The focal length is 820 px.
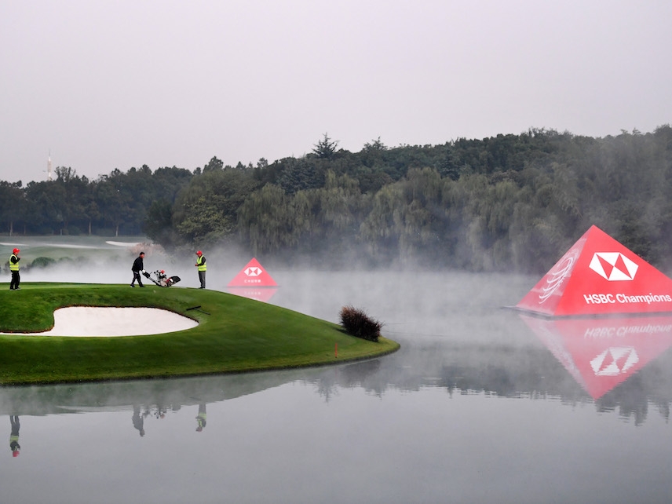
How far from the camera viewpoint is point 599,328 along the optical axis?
3449 centimetres

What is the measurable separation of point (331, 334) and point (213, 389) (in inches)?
347

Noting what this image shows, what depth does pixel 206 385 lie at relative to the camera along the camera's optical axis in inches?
784

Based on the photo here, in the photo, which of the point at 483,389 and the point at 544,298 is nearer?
the point at 483,389

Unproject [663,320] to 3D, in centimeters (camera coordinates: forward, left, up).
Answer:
(3805, -1515, -317)

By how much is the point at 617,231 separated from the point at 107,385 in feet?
208

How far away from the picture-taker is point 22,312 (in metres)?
23.9

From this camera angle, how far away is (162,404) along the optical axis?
1714 centimetres

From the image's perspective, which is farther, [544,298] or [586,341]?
[544,298]

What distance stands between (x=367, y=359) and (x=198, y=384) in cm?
668

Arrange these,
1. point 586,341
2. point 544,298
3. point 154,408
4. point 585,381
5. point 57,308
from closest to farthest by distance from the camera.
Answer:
1. point 154,408
2. point 585,381
3. point 57,308
4. point 586,341
5. point 544,298

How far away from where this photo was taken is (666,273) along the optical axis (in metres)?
70.4

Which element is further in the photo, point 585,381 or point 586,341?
point 586,341

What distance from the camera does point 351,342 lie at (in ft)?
88.6

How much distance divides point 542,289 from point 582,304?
452 centimetres

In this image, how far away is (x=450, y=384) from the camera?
20.4 meters

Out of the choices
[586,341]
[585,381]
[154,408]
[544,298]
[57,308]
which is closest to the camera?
[154,408]

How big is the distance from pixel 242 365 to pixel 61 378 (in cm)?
495

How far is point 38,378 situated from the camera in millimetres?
19382

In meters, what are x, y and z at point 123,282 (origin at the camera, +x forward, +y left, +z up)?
(66.33, 17.10, -2.43)

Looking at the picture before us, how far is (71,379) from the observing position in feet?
64.4

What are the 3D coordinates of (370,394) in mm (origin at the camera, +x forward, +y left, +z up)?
(18859, -782, -3263)

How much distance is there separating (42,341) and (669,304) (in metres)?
31.0
